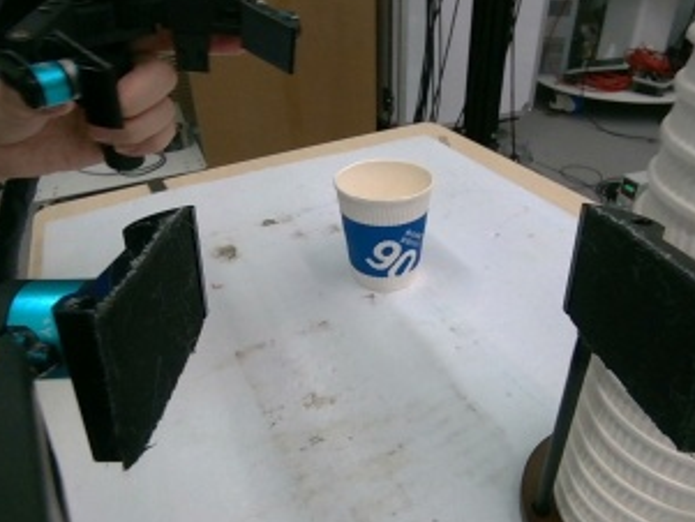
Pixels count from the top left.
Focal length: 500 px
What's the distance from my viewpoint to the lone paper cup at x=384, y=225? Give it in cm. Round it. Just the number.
38
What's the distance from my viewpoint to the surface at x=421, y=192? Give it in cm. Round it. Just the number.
37
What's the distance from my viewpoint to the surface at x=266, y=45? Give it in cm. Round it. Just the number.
25
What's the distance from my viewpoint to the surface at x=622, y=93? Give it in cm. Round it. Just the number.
279
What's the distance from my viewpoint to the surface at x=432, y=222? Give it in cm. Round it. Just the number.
52
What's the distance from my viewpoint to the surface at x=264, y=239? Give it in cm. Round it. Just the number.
51
